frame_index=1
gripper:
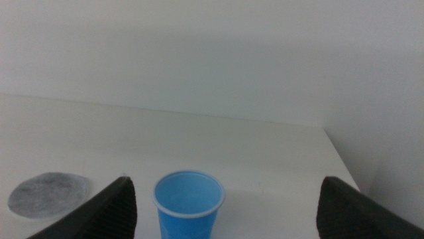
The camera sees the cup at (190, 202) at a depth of 33.8 centimeters.
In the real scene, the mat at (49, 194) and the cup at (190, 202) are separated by 18.3 centimeters, point to point.
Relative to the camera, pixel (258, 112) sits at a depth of 66.0 centimeters.
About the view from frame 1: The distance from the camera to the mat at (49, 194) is 37.7 centimeters.
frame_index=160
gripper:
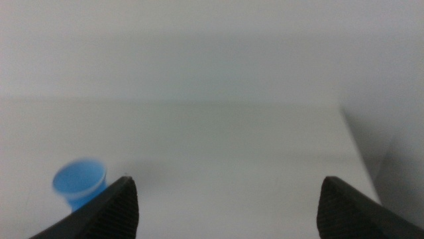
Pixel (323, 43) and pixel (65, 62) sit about 55.0 centimeters from each other.
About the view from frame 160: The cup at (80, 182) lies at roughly 43.2 centimeters from the camera.
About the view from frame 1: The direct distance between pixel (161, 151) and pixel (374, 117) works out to 46.2 centimeters.
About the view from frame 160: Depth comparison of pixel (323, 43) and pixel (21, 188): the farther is pixel (323, 43).
